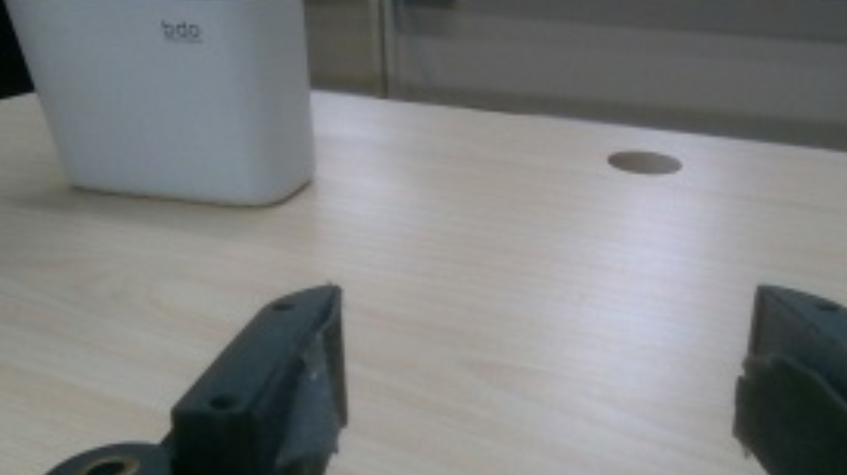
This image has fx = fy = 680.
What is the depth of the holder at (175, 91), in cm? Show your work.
Real size: about 14.8 cm
Opposite edges: (35, 88), (308, 88)
Apparent size = 308 - 35 = 273 px
Depth = focal length * real size / apparent size = 680 * 14.8 / 273 = 36.9 cm
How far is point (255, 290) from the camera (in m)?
0.30
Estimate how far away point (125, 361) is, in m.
0.25
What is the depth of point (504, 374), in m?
0.25
